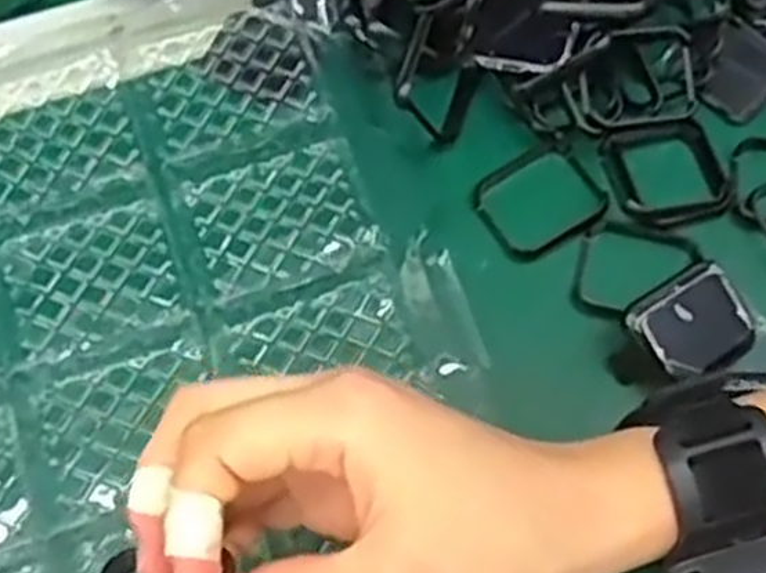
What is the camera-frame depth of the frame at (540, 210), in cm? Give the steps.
Edge pixels: (490, 234), (588, 173)
Physical size across the view ≈ 4.3 cm
Size in pixels = √((588 - 490)² + (234 - 173)²) = 115 px
Focal length ≈ 1070 px
Depth = focal length × physical size / size in pixels = 1070 × 4.3 / 115 = 40.0 cm
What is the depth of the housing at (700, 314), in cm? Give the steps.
Edge pixels: (648, 356), (740, 296)
Physical size across the view ≈ 3.9 cm
Size in pixels = √((740 - 648)² + (356 - 296)²) = 110 px
Depth = focal length × physical size / size in pixels = 1070 × 3.9 / 110 = 37.9 cm
